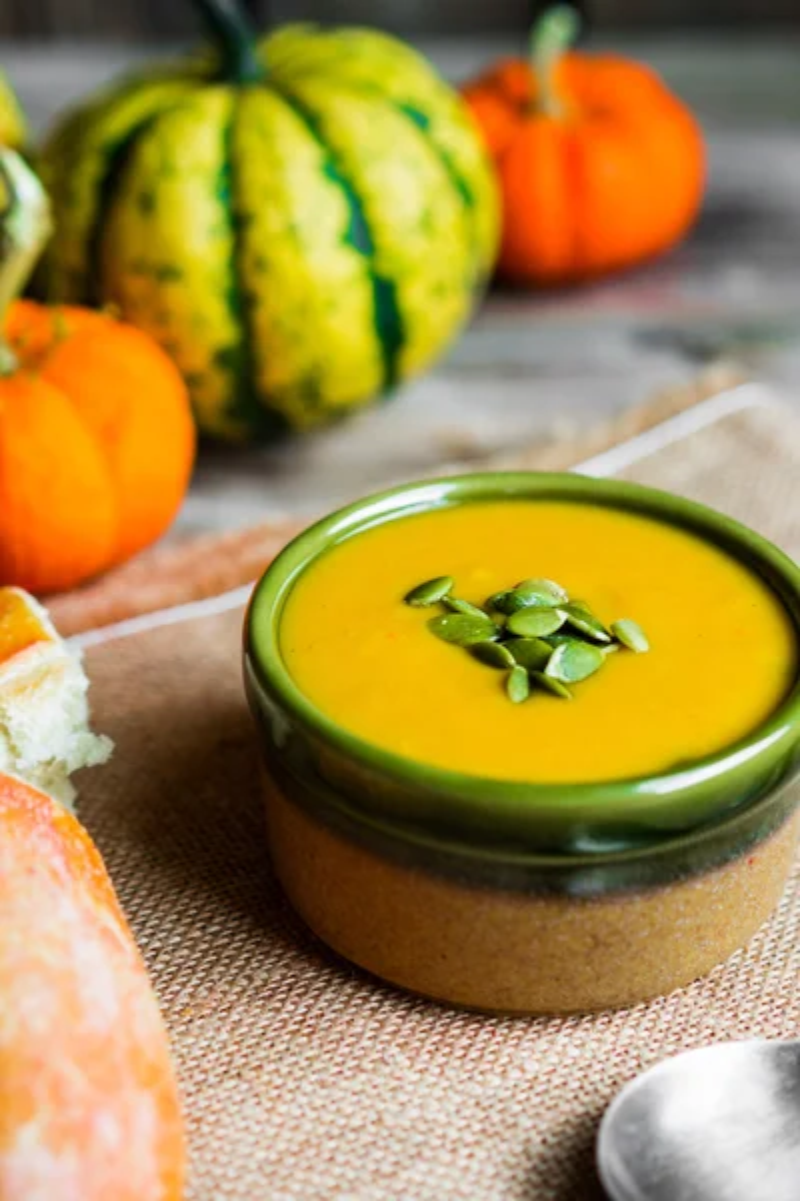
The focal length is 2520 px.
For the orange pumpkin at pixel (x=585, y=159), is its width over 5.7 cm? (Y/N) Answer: Y
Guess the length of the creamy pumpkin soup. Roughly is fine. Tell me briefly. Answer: Somewhere around 10 cm.
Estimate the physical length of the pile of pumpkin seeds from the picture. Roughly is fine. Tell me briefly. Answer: Maybe 5 cm.
